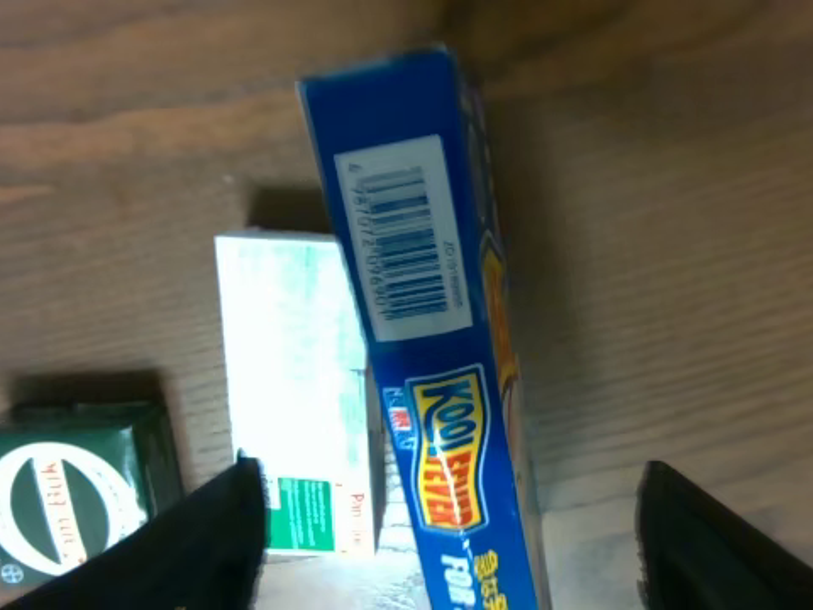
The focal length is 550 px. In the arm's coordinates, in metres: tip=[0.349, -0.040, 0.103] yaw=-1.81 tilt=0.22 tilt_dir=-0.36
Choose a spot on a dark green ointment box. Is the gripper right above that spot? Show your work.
Dark green ointment box: pixel (71, 463)
Spot straight below the gripper: (449, 469)
Error right in the image ≈ -0.132 m
Error up in the image ≈ -0.042 m
Image right, in the arm's axes = (cos(yaw), sin(yaw)) = (cos(-1.81), sin(-1.81)) = (-0.237, -0.972)
Image up, in the arm's axes = (-sin(yaw), cos(yaw)) = (0.972, -0.237)
Move = error right × image right + error up × image up = -0.132 × (-0.237, -0.972) + (-0.042) × (0.972, -0.237) = (-0.010, 0.138) m
Goal = tip + move = (0.349, -0.040) + (-0.010, 0.138) = (0.339, 0.098) m
Distance to move = √((-0.010)² + 0.138²) = 0.138 m
Lined up (within 0.02 m)? 0.138 ≥ 0.02, so no
